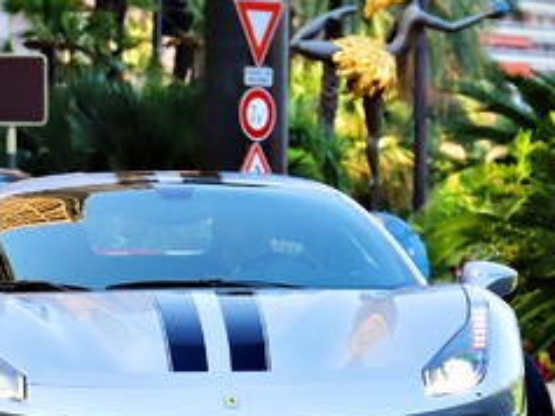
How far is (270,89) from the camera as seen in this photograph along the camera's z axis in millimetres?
24524

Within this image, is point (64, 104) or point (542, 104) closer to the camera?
point (542, 104)

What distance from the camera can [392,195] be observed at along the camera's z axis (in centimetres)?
6580

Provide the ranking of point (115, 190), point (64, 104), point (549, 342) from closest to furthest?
1. point (115, 190)
2. point (549, 342)
3. point (64, 104)

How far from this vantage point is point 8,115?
2991cm

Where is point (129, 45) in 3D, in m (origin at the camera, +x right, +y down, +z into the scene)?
(-3.56, -3.92, 68.06)

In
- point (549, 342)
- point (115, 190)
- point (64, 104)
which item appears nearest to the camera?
point (115, 190)

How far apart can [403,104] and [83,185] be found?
6345 centimetres

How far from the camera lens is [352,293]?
9620 mm

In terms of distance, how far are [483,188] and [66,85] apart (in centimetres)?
1428

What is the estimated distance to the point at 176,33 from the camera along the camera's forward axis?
74185mm

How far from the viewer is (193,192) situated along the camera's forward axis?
10533 mm

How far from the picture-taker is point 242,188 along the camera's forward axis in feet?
34.8

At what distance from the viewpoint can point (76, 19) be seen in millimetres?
66847

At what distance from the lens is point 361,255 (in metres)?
10.1

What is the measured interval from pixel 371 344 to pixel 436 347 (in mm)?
211

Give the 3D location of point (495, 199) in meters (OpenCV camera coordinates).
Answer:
(1.66, -0.06, 21.59)

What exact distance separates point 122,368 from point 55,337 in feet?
0.92

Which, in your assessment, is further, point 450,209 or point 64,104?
point 64,104

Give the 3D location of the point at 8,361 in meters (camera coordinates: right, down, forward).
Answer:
(-0.85, 0.48, 8.86)

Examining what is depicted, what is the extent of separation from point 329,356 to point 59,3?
58127mm

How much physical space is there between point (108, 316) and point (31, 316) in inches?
10.0
